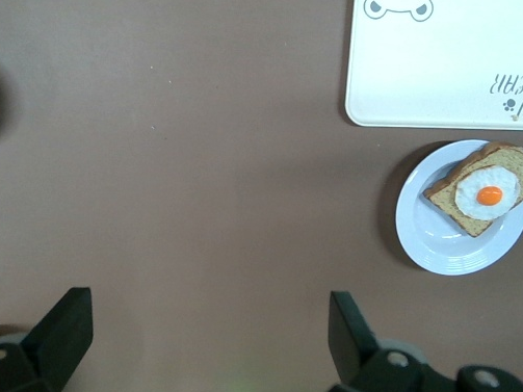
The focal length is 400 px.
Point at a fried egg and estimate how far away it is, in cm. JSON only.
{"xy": [487, 192], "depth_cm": 59.5}
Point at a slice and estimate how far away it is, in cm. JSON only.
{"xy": [496, 155], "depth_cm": 58.2}
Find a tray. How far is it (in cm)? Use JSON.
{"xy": [459, 44], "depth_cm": 59.6}
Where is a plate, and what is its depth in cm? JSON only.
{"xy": [434, 241], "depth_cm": 64.3}
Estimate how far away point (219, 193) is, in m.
0.614
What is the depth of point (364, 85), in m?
0.597
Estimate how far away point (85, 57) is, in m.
0.559
